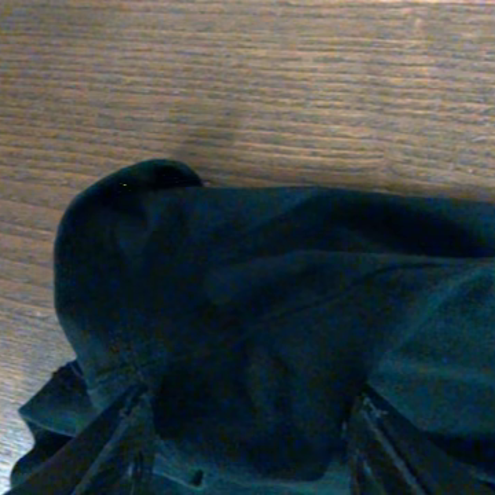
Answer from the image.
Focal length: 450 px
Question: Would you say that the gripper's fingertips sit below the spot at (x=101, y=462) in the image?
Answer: no

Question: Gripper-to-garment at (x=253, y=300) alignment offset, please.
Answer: right: 1 mm / up: 13 mm

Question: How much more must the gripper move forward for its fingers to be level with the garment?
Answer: 22 mm

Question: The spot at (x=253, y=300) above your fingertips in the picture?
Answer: yes

